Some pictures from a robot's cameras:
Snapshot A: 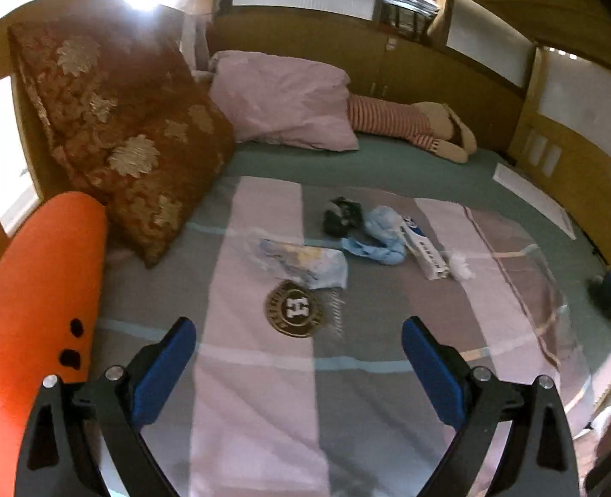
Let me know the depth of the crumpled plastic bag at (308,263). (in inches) 14.2 inches
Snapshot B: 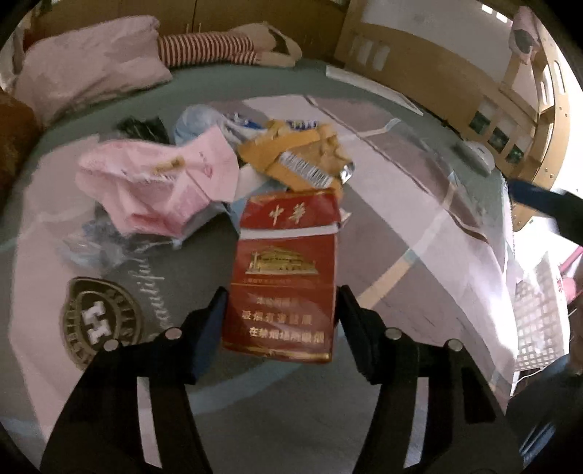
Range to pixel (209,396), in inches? 4.1 inches
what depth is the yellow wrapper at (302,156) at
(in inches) 6.9 inches
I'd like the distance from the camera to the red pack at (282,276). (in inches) 4.0 inches
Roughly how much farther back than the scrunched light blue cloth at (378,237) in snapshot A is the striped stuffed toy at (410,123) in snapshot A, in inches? 19.3 inches
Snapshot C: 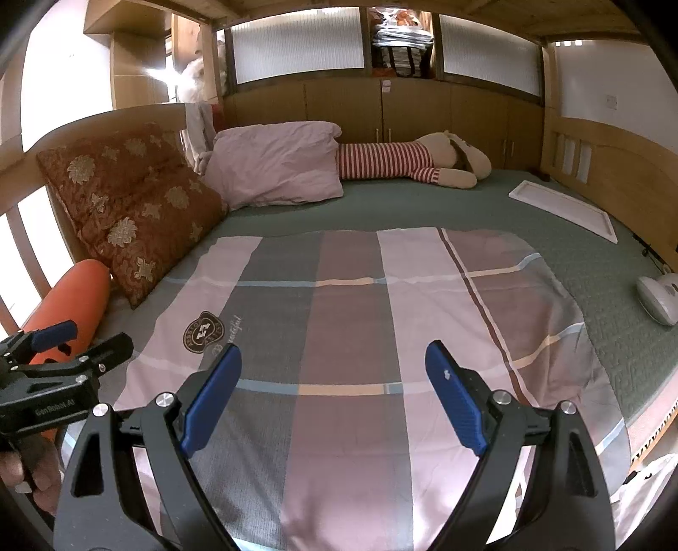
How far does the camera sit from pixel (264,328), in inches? 14.7 inches
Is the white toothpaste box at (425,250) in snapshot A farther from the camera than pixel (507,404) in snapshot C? yes
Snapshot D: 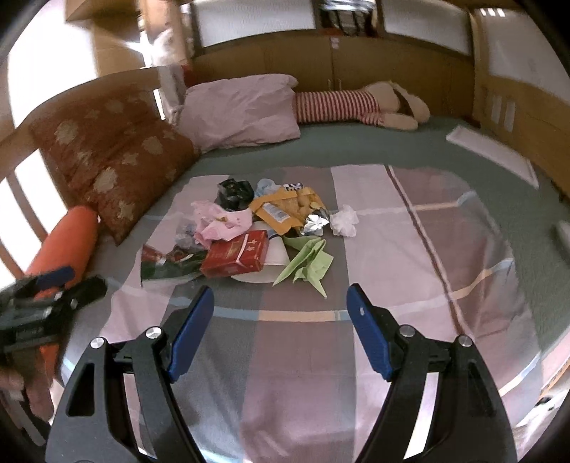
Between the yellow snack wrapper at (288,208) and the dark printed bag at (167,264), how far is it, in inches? 7.7 inches
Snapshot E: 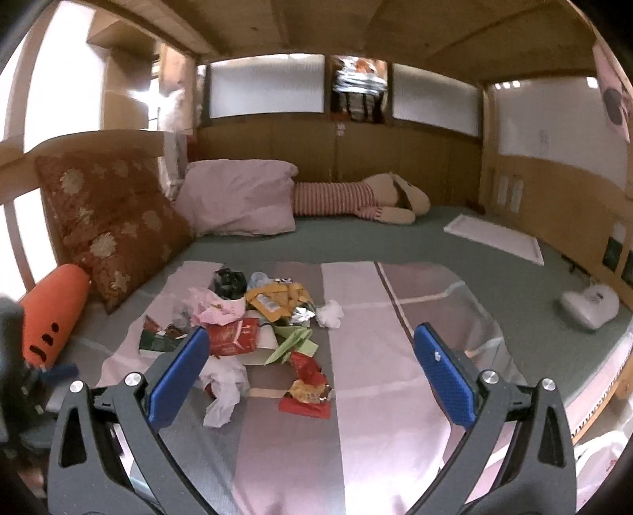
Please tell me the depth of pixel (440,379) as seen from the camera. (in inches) 3.0 inches
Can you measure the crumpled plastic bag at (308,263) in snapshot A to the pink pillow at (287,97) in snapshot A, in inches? 23.1 inches
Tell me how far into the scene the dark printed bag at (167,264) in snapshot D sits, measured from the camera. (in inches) 11.4 inches
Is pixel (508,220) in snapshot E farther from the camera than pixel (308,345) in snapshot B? yes
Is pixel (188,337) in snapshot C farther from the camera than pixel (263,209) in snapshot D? yes
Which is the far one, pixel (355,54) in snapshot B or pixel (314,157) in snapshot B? pixel (355,54) in snapshot B
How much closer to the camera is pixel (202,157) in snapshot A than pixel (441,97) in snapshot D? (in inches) 20.2 inches
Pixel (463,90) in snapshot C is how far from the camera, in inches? 39.2 inches
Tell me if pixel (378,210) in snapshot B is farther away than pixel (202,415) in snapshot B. yes
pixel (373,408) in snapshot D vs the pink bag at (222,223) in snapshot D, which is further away the pink bag at (222,223) in snapshot D
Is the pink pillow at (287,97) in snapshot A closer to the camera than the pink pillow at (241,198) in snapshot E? yes
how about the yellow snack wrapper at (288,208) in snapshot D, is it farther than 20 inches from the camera no
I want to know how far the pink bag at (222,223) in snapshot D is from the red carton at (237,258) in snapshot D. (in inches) 2.9 inches
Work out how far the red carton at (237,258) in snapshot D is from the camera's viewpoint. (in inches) 10.6 inches
